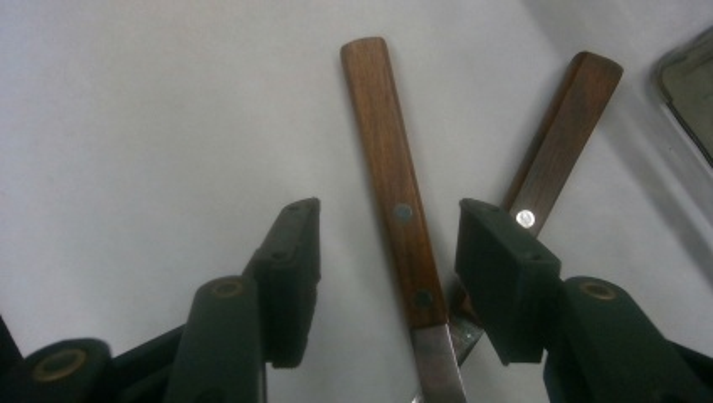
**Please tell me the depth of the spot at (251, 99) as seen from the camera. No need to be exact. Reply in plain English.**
Approximately 5 inches.

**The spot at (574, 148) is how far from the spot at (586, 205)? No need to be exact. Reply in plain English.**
It comes to 1 inch.

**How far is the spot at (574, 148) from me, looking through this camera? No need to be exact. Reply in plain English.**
Around 5 inches.

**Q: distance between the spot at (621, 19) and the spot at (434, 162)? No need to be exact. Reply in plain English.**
Straight line: 3 inches.

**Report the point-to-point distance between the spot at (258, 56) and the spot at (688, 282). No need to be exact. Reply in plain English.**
Roughly 7 inches.

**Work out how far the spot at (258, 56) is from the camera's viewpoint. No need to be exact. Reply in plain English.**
Close to 5 inches.

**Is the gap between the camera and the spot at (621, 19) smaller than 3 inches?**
No.

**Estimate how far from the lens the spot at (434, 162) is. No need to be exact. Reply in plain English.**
About 5 inches from the camera.

